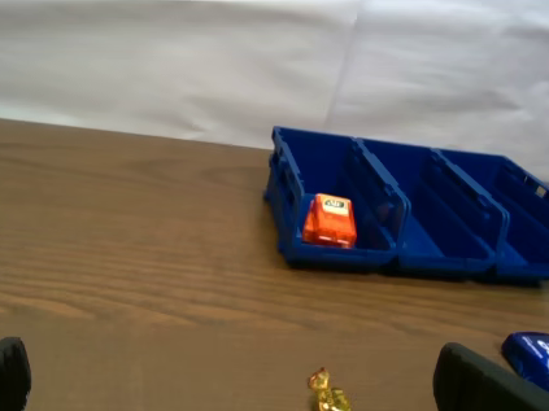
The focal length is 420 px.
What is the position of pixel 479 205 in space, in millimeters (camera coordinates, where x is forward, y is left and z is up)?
(427, -194, 0)

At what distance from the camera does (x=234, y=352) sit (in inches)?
12.00

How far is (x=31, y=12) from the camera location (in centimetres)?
47.3

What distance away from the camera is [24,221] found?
0.372 metres

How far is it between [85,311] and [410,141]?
0.507 m

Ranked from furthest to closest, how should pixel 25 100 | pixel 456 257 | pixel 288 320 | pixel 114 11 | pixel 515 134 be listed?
pixel 515 134 → pixel 25 100 → pixel 114 11 → pixel 456 257 → pixel 288 320

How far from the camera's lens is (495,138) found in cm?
65.5

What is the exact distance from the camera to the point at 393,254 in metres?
0.395

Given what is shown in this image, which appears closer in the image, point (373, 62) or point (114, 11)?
point (114, 11)

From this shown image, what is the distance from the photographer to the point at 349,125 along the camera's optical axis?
609 millimetres

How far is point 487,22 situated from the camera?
56.5cm

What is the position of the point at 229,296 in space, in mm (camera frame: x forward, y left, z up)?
(354, 39, -77)

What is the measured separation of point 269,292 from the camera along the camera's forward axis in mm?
369

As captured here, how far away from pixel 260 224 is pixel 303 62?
0.231m

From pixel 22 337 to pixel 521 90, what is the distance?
0.666 meters

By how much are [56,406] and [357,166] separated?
0.351 meters

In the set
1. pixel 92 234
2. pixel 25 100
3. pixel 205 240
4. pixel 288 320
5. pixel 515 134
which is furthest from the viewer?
pixel 515 134

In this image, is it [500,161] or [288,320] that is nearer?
[288,320]

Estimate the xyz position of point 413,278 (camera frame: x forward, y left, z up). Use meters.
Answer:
(0.437, -0.137, -0.073)

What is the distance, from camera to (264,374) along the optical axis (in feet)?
0.966

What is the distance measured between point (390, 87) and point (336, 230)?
0.924 feet

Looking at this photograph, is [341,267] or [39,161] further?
[39,161]

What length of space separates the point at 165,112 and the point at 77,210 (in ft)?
0.685
